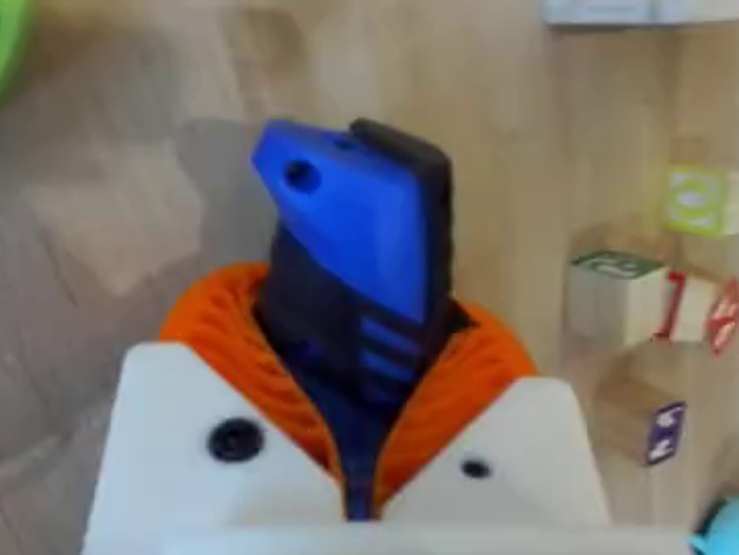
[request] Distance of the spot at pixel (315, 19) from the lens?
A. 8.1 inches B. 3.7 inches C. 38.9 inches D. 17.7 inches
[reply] A. 8.1 inches
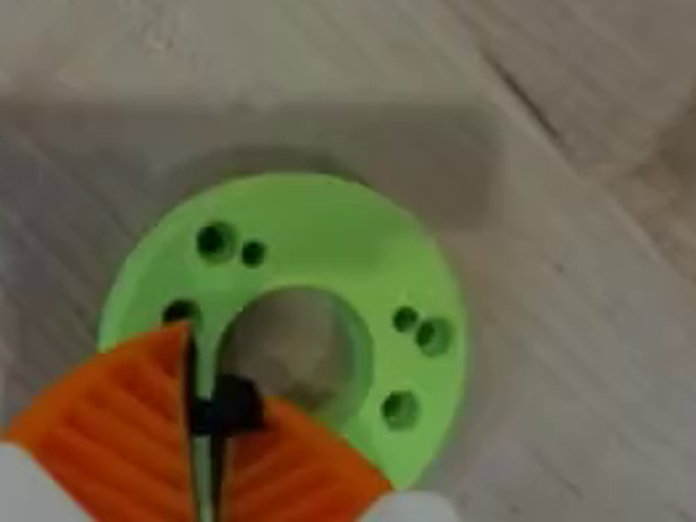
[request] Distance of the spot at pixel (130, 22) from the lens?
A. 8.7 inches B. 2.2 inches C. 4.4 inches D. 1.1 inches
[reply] A. 8.7 inches
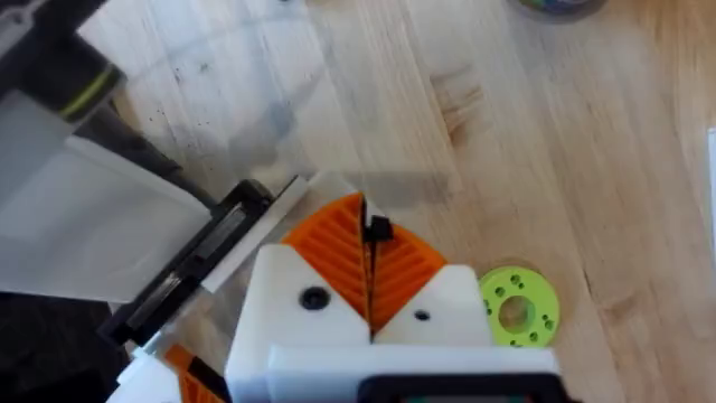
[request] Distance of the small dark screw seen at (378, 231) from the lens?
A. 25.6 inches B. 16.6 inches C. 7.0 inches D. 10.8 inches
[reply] C. 7.0 inches
